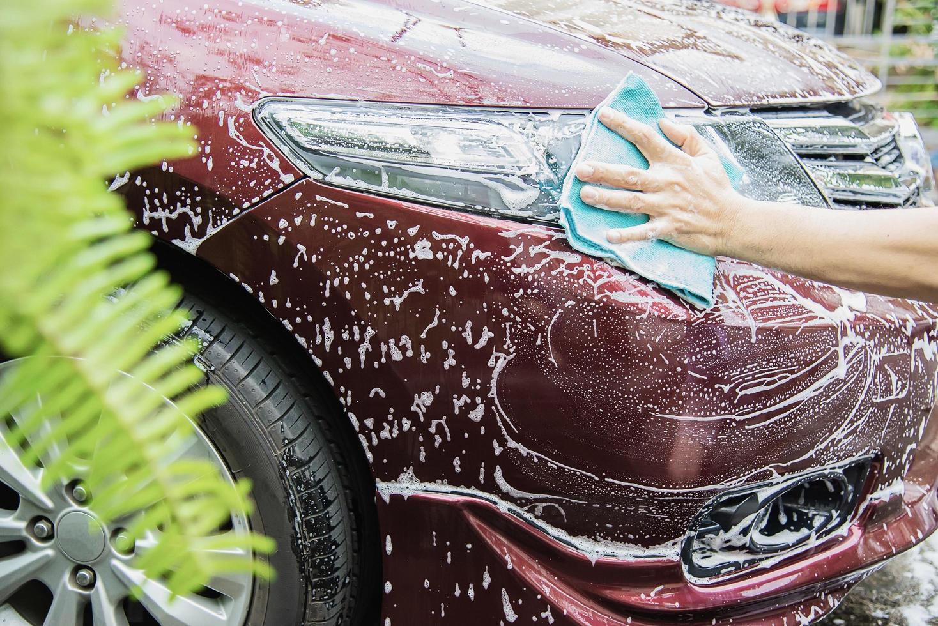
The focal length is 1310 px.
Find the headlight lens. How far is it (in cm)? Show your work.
Location: (493, 154)
Opposite edges: (259, 126), (803, 168)
Apparent size = sqrt((803 - 259)^2 + (168 - 126)^2) = 546 px
Actual size: about 55.9 cm
Depth = focal length * actual size / apparent size = 1310 * 55.9 / 546 = 134.1 cm
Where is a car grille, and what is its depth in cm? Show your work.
Location: (850, 154)
Opposite edges: (761, 112), (917, 197)
Apparent size = sqrt((917 - 761)^2 + (197 - 112)^2) = 178 px
Actual size: about 21.8 cm
Depth = focal length * actual size / apparent size = 1310 * 21.8 / 178 = 160.4 cm
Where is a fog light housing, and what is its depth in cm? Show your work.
Location: (772, 519)
Opposite edges: (684, 557), (866, 479)
Apparent size = sqrt((866 - 684)^2 + (557 - 479)^2) = 198 px
Actual size: about 22.4 cm
Depth = focal length * actual size / apparent size = 1310 * 22.4 / 198 = 148.2 cm
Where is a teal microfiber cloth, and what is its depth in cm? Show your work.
Location: (599, 221)
Opposite edges: (597, 106), (695, 305)
Apparent size = sqrt((695 - 597)^2 + (305 - 106)^2) = 222 px
Actual size: about 22.4 cm
Depth = focal length * actual size / apparent size = 1310 * 22.4 / 222 = 132.2 cm
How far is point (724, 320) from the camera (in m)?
1.325
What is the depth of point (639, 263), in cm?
131.5
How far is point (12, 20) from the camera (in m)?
0.688
